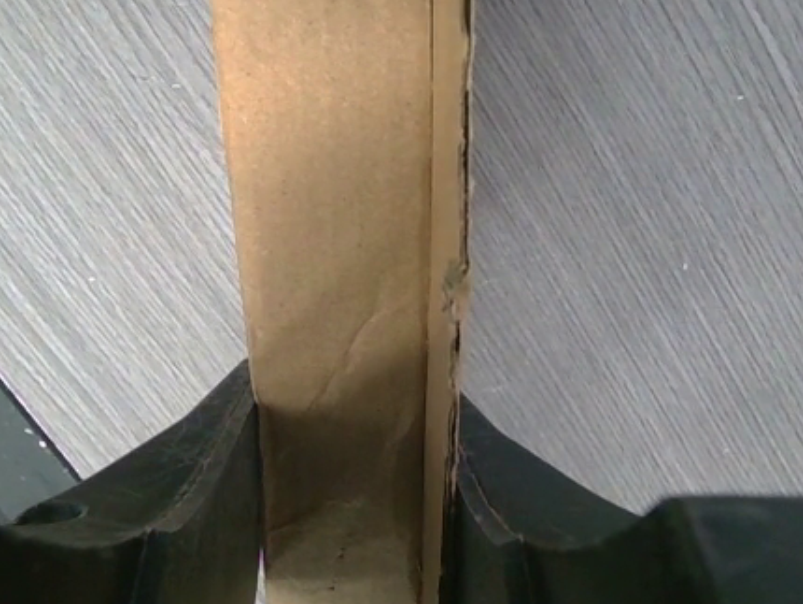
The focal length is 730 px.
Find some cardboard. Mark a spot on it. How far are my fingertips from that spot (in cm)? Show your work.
Where the fingertips would meet: pixel (344, 379), depth ≈ 14.9 cm
Cardboard: pixel (340, 0), depth ≈ 9.2 cm
Forward = object depth - fingertip depth = 9.2 - 14.9 = -5.7 cm
Right of the fingertips ≈ 0.1 cm
Down from the fingertips ≈ -5.5 cm
Straight-line distance = √(forward² + right² + down²) = √((-5.7)² + 0.1² + (-5.5)²) = 7.9 cm
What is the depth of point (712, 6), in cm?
20.7
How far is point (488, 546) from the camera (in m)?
0.073
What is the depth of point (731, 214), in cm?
22.6
